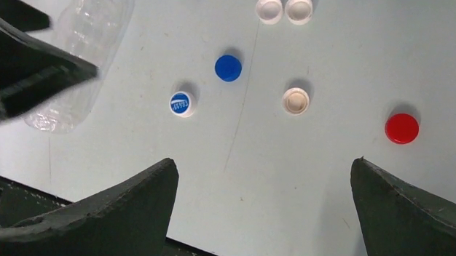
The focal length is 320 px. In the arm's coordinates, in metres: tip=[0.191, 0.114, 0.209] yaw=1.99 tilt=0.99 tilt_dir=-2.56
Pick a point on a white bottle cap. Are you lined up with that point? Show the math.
White bottle cap: at (296, 100)
Going straight down, the gripper lands at: (309, 157)
Offset right in the picture: about -0.011 m
Offset up in the picture: about 0.063 m
Picture right, in the arm's axes = (cos(yaw), sin(yaw)) = (cos(1.99), sin(1.99)) = (-0.407, 0.913)
Picture up, in the arm's axes = (-sin(yaw), cos(yaw)) = (-0.913, -0.407)
Move = offset right * picture right + offset up * picture up = -0.011 * (-0.407, 0.913) + 0.063 * (-0.913, -0.407) = (-0.053, -0.036) m
New position = tip + move = (0.191, 0.114) + (-0.053, -0.036) = (0.138, 0.078) m
Length of the move = sqrt((-0.053)^2 + (-0.036)^2) = 0.064 m
Lined up (within 0.02 m)? 0.064 >= 0.02, so no
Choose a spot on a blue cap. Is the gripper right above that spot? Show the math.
Blue cap: at (228, 67)
Going straight down, the gripper lands at: (309, 157)
Offset right in the picture: about -0.090 m
Offset up in the picture: about 0.105 m
Picture right, in the arm's axes = (cos(yaw), sin(yaw)) = (cos(1.99), sin(1.99)) = (-0.407, 0.913)
Picture up, in the arm's axes = (-sin(yaw), cos(yaw)) = (-0.913, -0.407)
Move = offset right * picture right + offset up * picture up = -0.090 * (-0.407, 0.913) + 0.105 * (-0.913, -0.407) = (-0.059, -0.125) m
New position = tip + move = (0.191, 0.114) + (-0.059, -0.125) = (0.132, -0.011) m
Length of the move = sqrt((-0.059)^2 + (-0.125)^2) = 0.138 m
Lined up (within 0.02 m)? 0.138 >= 0.02, so no
